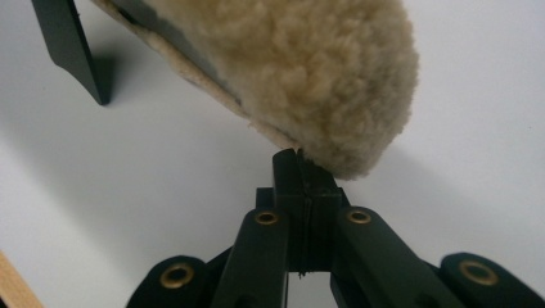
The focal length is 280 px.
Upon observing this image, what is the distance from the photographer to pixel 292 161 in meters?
0.10

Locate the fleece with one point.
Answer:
[302,63]

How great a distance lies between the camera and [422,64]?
171 millimetres

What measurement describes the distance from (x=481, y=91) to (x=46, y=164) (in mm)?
246

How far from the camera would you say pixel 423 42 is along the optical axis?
177 mm

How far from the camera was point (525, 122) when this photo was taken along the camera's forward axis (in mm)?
158

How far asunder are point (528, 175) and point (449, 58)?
0.08m

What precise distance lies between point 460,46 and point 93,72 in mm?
215

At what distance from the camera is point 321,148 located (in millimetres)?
85

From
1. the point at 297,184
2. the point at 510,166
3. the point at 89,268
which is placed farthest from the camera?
the point at 510,166

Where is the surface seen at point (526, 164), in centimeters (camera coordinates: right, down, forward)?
(13.6, 0.6, 14.8)

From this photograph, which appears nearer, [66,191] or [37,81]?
[66,191]

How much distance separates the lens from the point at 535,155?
150 millimetres

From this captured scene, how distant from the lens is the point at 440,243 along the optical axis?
0.13m

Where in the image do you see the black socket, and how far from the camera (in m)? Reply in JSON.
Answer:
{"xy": [68, 44], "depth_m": 0.122}

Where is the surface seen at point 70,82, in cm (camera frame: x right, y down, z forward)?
(-11.8, -4.2, 16.2)

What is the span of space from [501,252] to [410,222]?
0.144 ft

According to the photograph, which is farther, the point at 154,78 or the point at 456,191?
the point at 154,78

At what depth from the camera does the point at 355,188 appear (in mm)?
141
